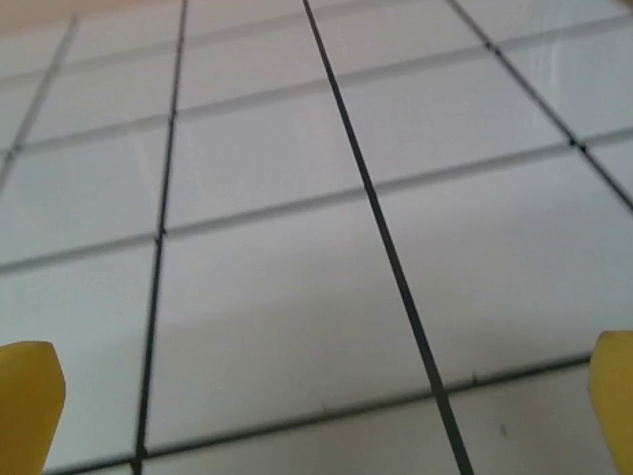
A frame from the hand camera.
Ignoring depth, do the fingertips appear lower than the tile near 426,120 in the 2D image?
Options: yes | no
yes
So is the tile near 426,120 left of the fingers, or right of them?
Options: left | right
right
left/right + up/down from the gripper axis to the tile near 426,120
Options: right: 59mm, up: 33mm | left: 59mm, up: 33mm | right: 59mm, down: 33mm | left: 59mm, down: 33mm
right: 59mm, down: 33mm
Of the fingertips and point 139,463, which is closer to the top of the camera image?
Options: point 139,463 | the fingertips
the fingertips
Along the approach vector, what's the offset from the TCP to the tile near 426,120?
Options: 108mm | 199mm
199mm
